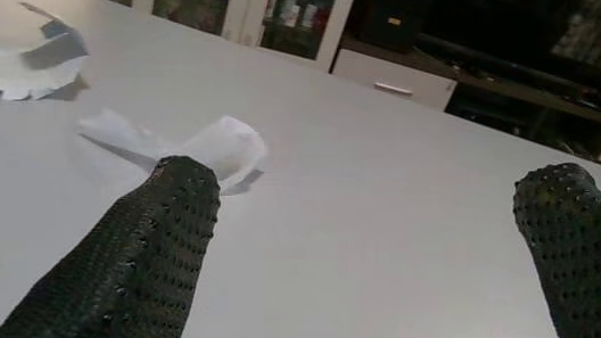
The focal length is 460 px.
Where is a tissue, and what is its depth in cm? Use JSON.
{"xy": [202, 145], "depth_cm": 39.6}
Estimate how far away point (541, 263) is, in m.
0.088
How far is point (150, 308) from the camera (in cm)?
6.6
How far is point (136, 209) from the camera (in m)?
0.070
